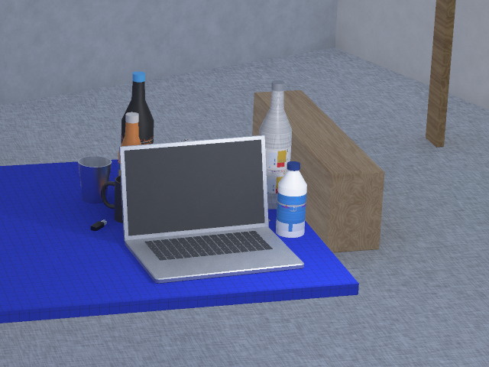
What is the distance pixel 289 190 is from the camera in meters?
4.468

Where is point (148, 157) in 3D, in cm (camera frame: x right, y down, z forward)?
(-21.4, -5.9, 441.7)

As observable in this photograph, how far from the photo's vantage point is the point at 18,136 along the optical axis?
7.370 m

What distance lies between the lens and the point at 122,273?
427.3 cm

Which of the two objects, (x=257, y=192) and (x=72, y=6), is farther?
(x=72, y=6)

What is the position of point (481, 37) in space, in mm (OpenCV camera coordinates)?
(942, -578, 7874)

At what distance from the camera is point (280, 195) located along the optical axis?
4.485 m

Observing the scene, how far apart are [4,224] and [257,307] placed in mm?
1620

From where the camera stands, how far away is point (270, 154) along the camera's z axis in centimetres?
462.5

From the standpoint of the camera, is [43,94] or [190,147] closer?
[190,147]

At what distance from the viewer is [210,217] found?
4.482 metres

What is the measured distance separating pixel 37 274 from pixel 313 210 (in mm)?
2381

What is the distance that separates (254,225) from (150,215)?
25.0 centimetres

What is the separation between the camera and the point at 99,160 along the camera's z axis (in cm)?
468.4

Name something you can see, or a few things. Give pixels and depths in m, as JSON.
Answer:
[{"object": "laptop", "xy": [200, 209], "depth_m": 4.472}, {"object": "bottle", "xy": [276, 142], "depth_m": 4.613}]

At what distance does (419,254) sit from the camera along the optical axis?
21.166 feet

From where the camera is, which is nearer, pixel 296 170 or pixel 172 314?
pixel 296 170

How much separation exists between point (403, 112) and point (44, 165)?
317.0 cm
